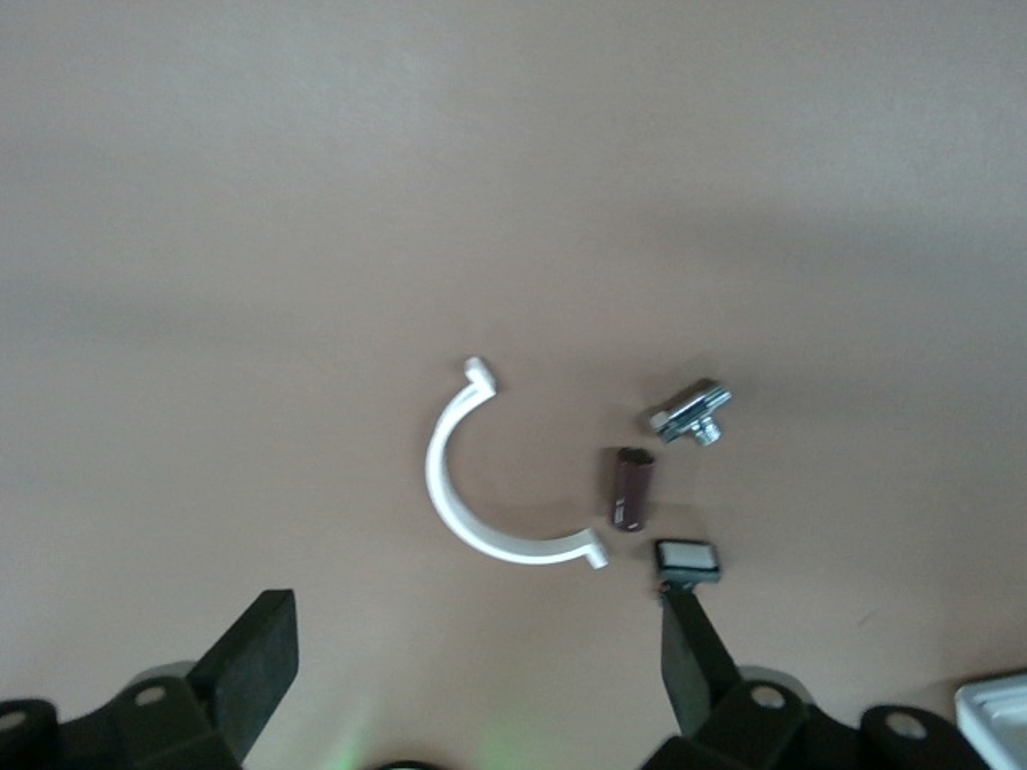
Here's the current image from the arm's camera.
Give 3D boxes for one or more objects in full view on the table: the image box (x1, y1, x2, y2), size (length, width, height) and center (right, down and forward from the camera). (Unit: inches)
1. silver metal fitting: [650, 380, 732, 446]; [2.3, 1.5, 0.8]; [5.4, 1.0, 18.4] in
2. white curved plastic handle: [425, 358, 608, 569]; [7.7, 3.9, 0.8]; [-0.5, 3.1, 19.5] in
3. dark brown cylinder: [611, 448, 656, 533]; [2.5, 1.1, 1.0]; [3.6, 3.2, 19.2] in

